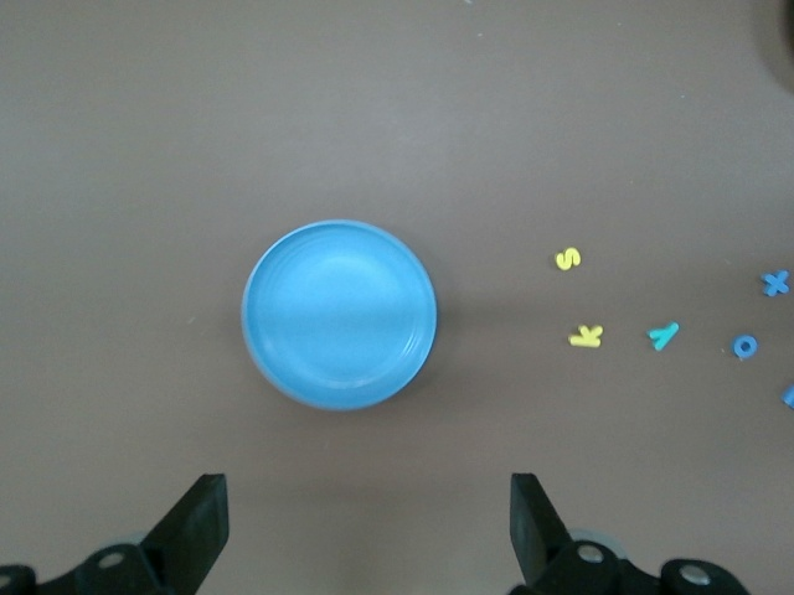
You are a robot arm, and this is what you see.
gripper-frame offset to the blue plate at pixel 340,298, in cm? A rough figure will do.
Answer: Left 5 cm / up 4 cm / forward 34 cm
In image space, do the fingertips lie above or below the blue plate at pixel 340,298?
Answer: Below
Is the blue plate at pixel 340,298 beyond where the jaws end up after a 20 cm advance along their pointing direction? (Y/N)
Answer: Y
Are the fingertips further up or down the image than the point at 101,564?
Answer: Up
